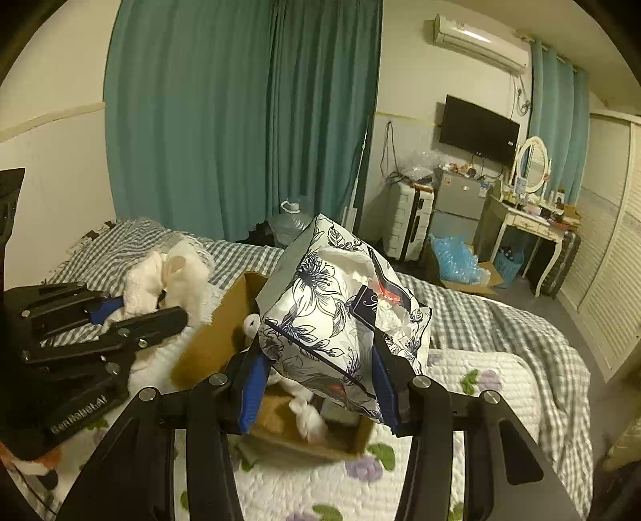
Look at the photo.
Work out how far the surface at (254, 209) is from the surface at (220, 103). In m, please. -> 0.99 m.
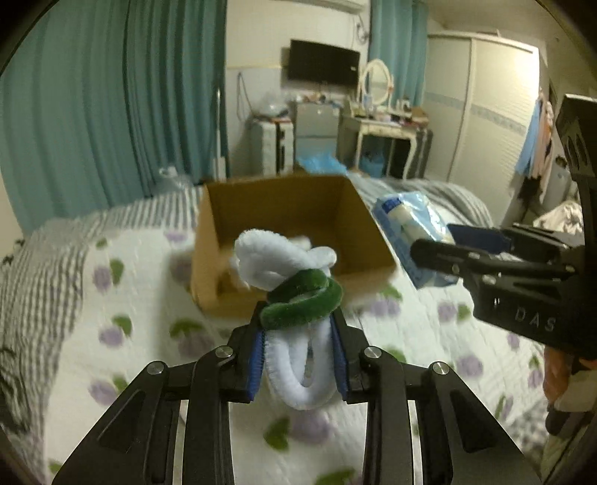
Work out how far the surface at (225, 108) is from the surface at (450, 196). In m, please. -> 1.90 m.
